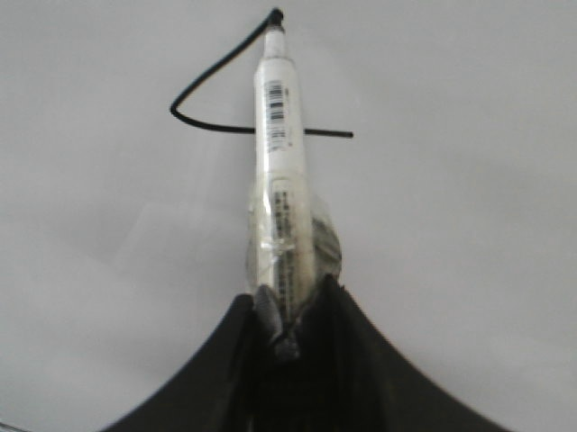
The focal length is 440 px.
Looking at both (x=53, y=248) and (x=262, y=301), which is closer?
(x=262, y=301)

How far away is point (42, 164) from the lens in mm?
229

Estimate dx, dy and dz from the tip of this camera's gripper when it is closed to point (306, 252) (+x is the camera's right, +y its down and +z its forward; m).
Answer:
(0.005, -0.013, 0.061)

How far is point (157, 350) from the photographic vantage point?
0.253m

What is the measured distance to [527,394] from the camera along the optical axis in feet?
0.702

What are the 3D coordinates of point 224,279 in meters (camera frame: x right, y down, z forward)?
(-0.032, 0.038, 0.228)

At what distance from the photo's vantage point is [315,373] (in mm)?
77

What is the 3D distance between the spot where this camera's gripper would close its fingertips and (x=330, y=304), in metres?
0.011

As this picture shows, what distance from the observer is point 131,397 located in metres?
0.284

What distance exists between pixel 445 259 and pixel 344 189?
0.059m

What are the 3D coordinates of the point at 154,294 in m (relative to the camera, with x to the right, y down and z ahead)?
(-0.068, 0.046, 0.232)

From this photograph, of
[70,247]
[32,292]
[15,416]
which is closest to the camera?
[70,247]

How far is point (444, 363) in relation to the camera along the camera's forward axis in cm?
21.5

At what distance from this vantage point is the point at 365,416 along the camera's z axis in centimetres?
6.4

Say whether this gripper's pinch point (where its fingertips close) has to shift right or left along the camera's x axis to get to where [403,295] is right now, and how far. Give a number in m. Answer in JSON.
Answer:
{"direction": "right", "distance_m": 0.054}

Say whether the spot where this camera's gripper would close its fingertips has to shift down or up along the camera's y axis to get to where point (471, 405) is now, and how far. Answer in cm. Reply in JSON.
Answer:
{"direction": "down", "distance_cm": 6.2}

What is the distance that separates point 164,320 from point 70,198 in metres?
0.081

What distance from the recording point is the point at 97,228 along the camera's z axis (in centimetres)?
23.1

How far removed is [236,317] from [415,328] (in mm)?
134

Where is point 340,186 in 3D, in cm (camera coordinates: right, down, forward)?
(2.6, -0.9, 21.2)

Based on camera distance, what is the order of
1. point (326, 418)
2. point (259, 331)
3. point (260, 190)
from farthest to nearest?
point (260, 190) > point (259, 331) > point (326, 418)

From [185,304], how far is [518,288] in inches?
6.47

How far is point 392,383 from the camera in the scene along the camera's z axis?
0.247 ft

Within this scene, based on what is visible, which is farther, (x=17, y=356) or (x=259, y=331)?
(x=17, y=356)

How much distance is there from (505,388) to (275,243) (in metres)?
0.136

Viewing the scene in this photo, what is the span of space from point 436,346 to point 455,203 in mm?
71

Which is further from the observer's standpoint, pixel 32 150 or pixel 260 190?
pixel 32 150
